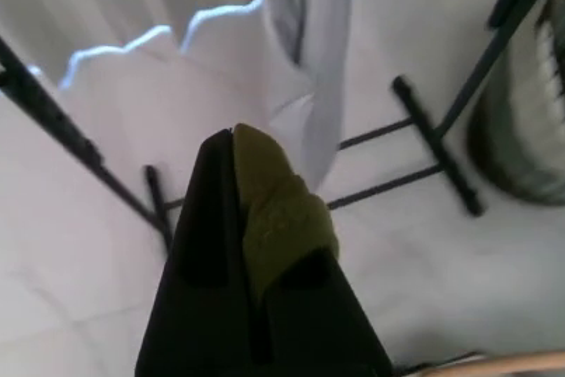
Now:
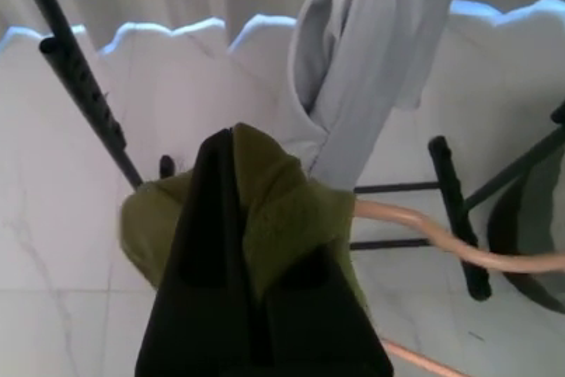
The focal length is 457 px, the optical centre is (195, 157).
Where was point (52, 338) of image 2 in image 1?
[85, 370]
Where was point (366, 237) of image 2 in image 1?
[360, 187]
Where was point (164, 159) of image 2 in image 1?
[147, 169]
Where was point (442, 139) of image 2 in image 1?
[401, 78]
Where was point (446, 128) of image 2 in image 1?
[402, 66]
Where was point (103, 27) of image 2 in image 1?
[55, 63]
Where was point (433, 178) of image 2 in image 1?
[404, 116]
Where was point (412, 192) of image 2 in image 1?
[389, 134]
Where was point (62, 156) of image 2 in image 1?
[48, 194]
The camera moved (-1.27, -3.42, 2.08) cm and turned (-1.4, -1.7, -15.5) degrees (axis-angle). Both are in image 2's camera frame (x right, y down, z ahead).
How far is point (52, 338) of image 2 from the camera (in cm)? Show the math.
Match in image 1: (85, 370)
Lens distortion: small
Without the rotation = (85, 370) rotated by (1.4, 1.7, 15.5) degrees = (50, 321)
Parallax in y = 321 - 338 = -17 px
Pixels from centre = 321 - 157 = 164 px
Depth = (focal length * move down - pixels from centre * move ahead) / parallax = (457 * (-3.42) - 164 * 2.08) / (-17) = (-1562.94 - 341.12) / (-17) = -1904.06 / (-17) = 112.0 cm
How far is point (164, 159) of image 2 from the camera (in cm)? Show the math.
Match in image 1: (147, 169)
Lens distortion: small
Without the rotation = (147, 169) rotated by (1.4, 1.7, 15.5) degrees = (161, 147)
Parallax in y = 147 - 159 = -12 px
Pixels from centre = 147 - 157 = -10 px
Depth = (focal length * move down - pixels from centre * move ahead) / parallax = (457 * (-3.42) - (-10) * 2.08) / (-12) = (-1562.94 - (-20.8)) / (-12) = -1542.14 / (-12) = 128.5 cm
